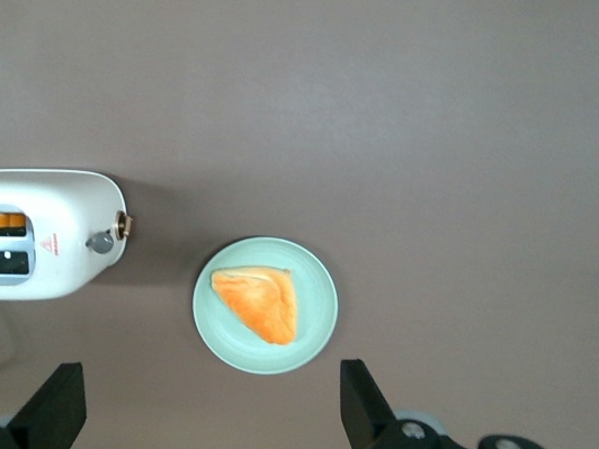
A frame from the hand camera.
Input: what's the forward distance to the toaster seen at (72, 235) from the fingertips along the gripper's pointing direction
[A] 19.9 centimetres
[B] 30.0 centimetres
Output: B
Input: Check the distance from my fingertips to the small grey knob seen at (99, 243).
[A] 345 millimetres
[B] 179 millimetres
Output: A
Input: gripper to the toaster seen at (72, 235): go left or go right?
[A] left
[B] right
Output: A
